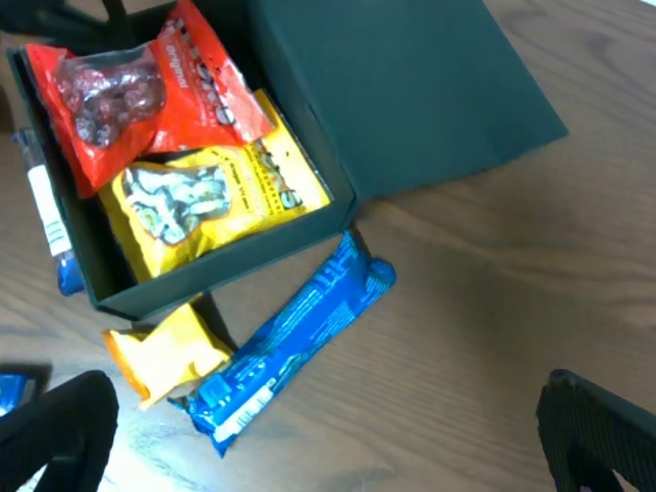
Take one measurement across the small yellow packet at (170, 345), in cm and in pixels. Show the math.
Physical size ≈ 6.5 cm
Edge pixels: (122, 372), (205, 327)
Size in the image = √((205 - 122)² + (372 - 327)²) = 94 px
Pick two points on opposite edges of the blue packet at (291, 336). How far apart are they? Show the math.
Physical size ≈ 17.0 cm
Edge pixels: (196, 429), (371, 259)
Size in the image = √((371 - 196)² + (429 - 259)²) = 244 px
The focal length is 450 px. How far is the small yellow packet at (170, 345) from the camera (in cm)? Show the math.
Depth = focal length × physical size / size in the image = 450 × 6.5 / 94 = 31.1 cm
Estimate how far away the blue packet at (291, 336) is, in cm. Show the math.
Depth = focal length × physical size / size in the image = 450 × 17.0 / 244 = 31.4 cm
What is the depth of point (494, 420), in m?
0.344
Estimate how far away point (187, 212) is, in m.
0.321
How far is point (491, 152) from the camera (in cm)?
40.0
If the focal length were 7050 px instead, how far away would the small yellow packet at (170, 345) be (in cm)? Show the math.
Depth = focal length × physical size / size in the image = 7050 × 6.5 / 94 = 487.5 cm
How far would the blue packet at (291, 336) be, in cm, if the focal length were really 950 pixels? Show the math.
Depth = focal length × physical size / size in the image = 950 × 17.0 / 244 = 66.2 cm
